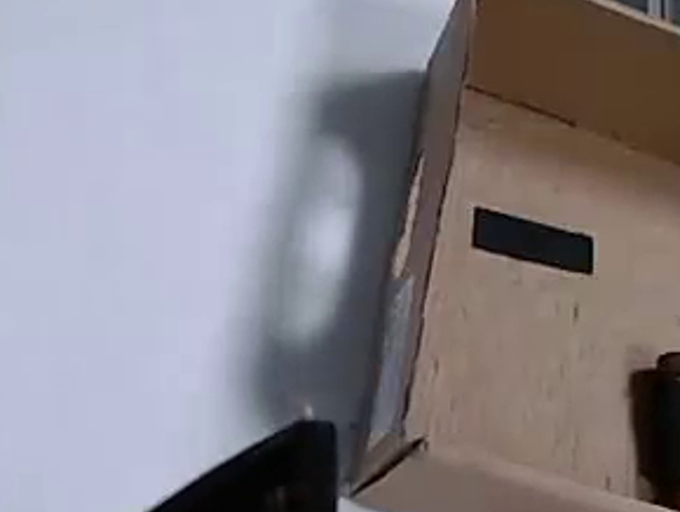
1. What's the distance to point [104, 327] from the camera position?
[A] 0.660 m [B] 0.340 m
[B] 0.340 m
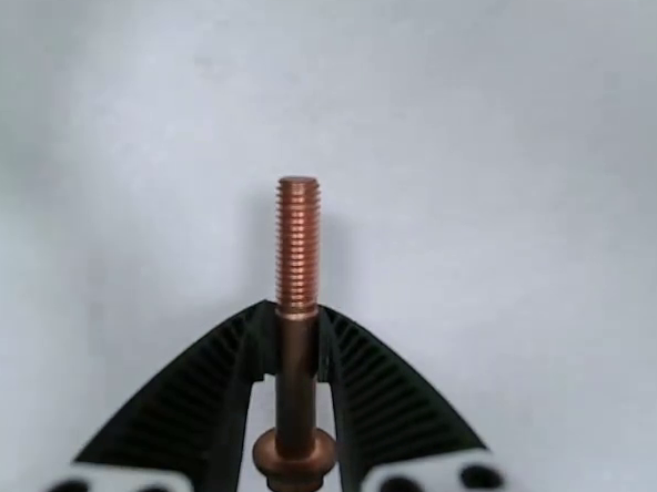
2. What's the distance to point [485, 439] from the camera position?
[A] 0.151 m [B] 0.103 m [C] 0.048 m [D] 0.070 m
[A] 0.151 m
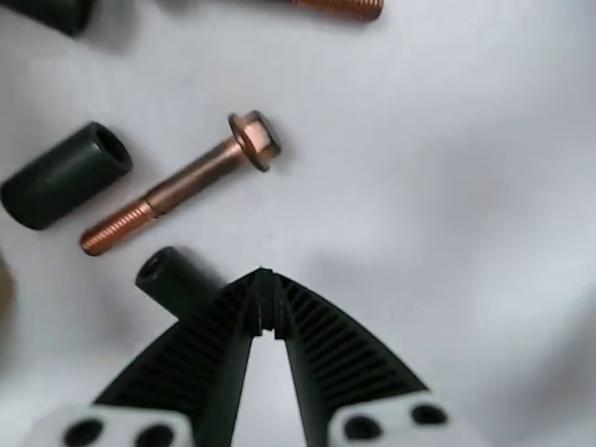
3. What's the distance to point [33, 40] from the camera position?
[A] 0.180 m [B] 0.122 m
[B] 0.122 m
